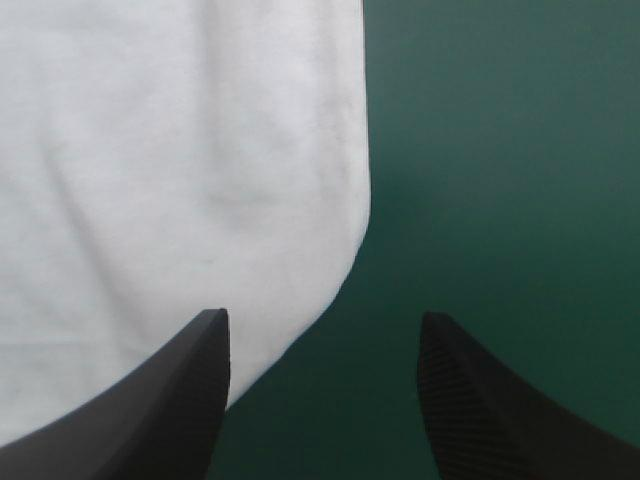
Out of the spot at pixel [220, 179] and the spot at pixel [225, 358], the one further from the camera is the spot at pixel [220, 179].
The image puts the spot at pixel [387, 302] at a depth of 19.4 cm.
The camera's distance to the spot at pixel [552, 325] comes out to 19.7 cm.
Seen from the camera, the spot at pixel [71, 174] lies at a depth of 17.6 cm.
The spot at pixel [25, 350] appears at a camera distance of 19.2 cm.
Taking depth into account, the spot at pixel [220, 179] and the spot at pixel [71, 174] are 5.2 cm apart.
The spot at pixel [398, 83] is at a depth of 17.5 cm.
